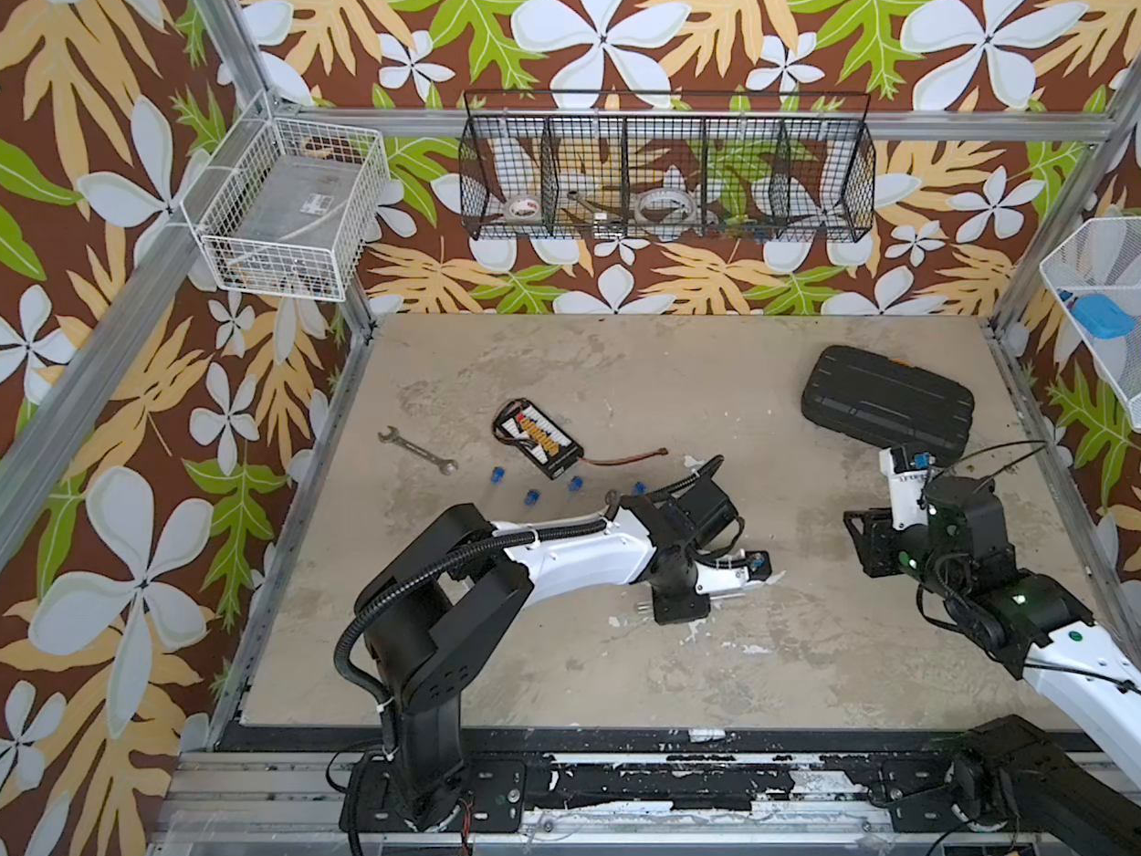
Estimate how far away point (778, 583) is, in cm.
92.0
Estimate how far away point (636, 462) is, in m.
1.033
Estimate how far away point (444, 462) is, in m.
1.035
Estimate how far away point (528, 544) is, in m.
0.521
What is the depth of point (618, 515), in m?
0.644
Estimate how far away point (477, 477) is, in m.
1.021
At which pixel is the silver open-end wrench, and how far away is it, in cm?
(446, 465), 103.1 cm
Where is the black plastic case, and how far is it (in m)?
(854, 394), 1.050 m
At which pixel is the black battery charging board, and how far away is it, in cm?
(558, 454), 103.4 cm
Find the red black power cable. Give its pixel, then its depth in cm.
(664, 450), 104.4 cm
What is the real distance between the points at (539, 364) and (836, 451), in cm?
51.9
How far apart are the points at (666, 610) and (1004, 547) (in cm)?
37.8
